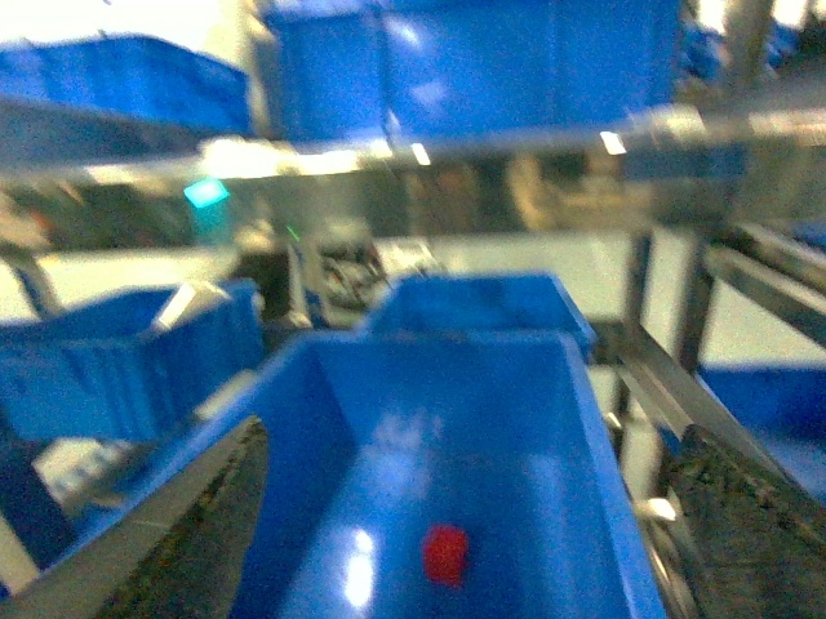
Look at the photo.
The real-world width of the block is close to 41 millimeters.
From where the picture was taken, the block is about 489 millimeters away.
